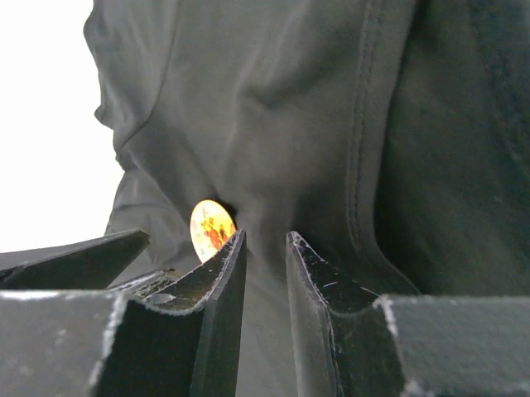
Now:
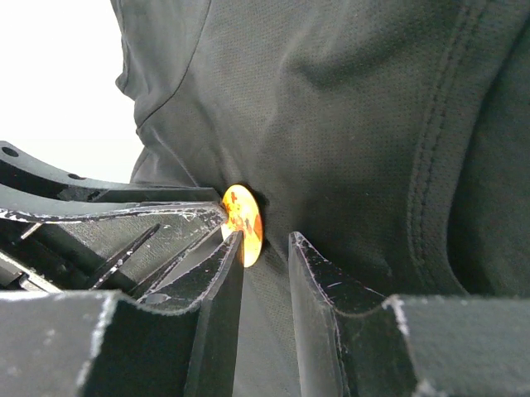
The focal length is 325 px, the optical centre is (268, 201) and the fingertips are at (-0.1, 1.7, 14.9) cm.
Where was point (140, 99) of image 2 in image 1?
[117, 128]
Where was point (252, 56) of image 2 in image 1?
[211, 85]
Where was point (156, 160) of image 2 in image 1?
[135, 184]
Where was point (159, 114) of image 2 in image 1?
[135, 140]
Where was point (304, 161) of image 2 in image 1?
[263, 172]
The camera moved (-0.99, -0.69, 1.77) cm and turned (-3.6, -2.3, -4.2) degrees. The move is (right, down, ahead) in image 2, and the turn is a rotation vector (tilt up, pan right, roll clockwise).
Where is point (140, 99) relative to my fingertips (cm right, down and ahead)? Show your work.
Match in image 1: (117, 128)
Lens distortion: small
Corrected for the turn = (117, 128) rotated by (3.6, 2.3, 4.2) degrees = (137, 97)
Parallax in x = 137 - 140 = -3 px, too small to triangulate
Depth by eye ≈ 23.3 cm
Right of the camera ≈ -9.3 cm
Down from the camera ≈ -7.4 cm
From the fingertips = (right, down, depth) - fingertips = (-9.3, -7.4, 23.3) - (-0.1, 1.7, 14.9) = (-9.2, -9.1, 8.4) cm
Would the fingertips close on that exact spot? no
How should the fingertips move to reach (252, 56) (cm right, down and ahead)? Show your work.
Match in image 1: (211, 85)
Lens distortion: small
Corrected for the turn = (211, 85) rotated by (3.6, 2.3, 4.2) degrees = (233, 59)
Parallax in x = 233 - 252 = -19 px
Pixels from centre = 233 - 268 = -35 px
Depth = (focal length × move right - pixels from centre × move ahead) / parallax = (325 × (-0.99) - (-35) × 1.77) / (-19) = (-321.75 - (-61.95)) / (-19) = -259.8 / (-19) = 13.7 cm
Right of the camera = (x - centre x) × depth / focal length = (252 - 268) × 13.7 / 325 = -0.7 cm
Down from the camera = (y - centre y) × depth / focal length = (56 - 201) × 13.7 / 325 = -6.1 cm
From the fingertips = (right, down, depth) - fingertips = (-0.7, -6.1, 13.7) - (-0.1, 1.7, 14.9) = (-0.6, -7.8, -1.2) cm
Would the fingertips close on that exact spot? no
